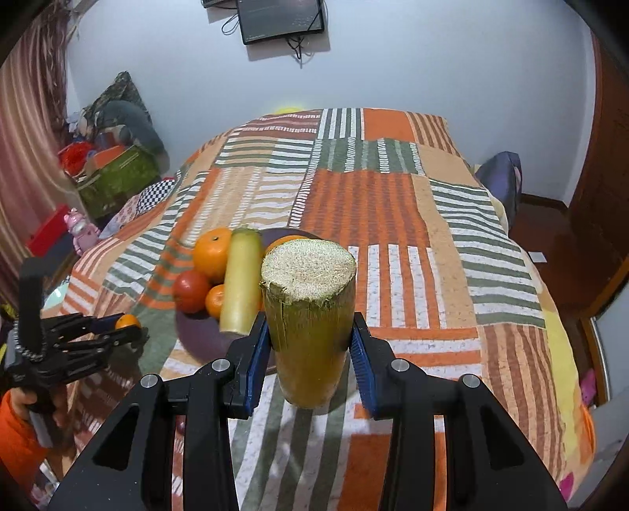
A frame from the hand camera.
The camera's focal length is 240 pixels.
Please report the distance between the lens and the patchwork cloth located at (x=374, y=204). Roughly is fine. Approx. 348mm
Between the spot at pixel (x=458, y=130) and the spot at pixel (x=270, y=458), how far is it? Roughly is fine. Approx. 1521mm
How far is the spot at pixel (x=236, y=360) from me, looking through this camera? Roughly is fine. Approx. 82mm
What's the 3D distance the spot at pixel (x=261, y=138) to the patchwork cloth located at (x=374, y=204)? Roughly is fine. Approx. 299mm
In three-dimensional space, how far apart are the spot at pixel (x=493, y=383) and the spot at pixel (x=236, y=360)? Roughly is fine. Approx. 211mm
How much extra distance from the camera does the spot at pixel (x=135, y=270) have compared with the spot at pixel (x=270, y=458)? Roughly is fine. Approx. 188mm
